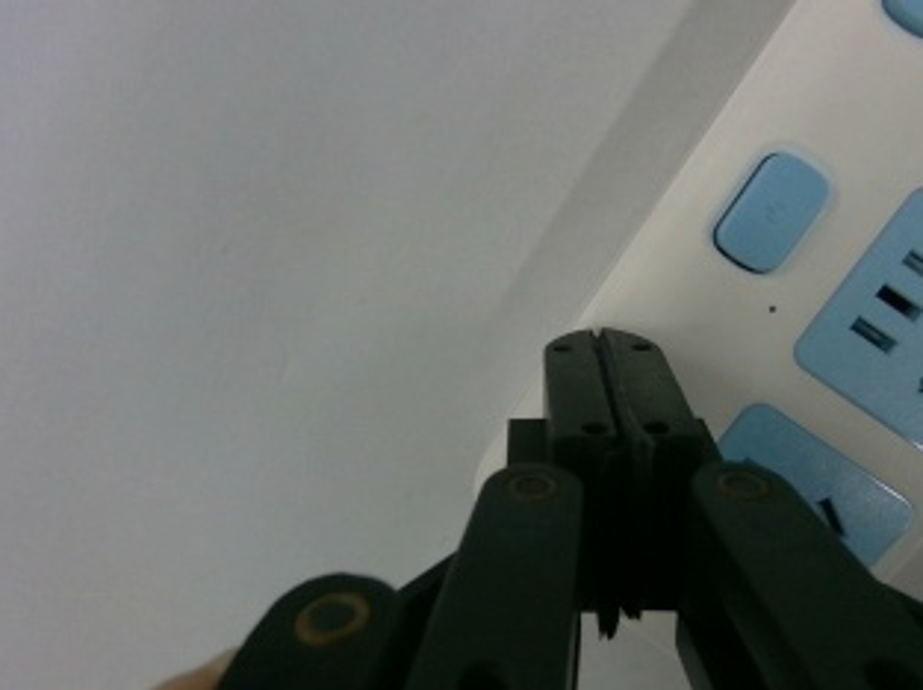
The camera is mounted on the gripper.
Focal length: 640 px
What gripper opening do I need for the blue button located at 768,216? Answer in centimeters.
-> 1.2 cm
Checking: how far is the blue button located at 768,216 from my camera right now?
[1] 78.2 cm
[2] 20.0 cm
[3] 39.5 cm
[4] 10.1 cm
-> 4
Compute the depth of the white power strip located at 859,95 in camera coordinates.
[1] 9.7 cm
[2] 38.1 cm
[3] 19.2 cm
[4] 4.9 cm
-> 1
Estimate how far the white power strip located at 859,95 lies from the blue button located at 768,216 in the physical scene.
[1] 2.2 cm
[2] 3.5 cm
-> 1
